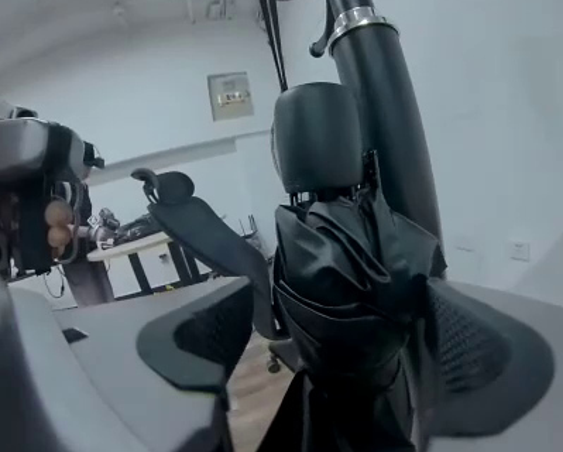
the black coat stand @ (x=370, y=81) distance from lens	3.8 in
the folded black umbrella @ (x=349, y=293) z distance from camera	3.3 in
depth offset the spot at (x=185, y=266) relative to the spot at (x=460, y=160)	29.3 in
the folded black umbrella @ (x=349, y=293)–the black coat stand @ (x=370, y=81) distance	4.5 in
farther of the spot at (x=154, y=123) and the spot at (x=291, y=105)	the spot at (x=154, y=123)
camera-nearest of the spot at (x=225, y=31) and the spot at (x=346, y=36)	the spot at (x=346, y=36)
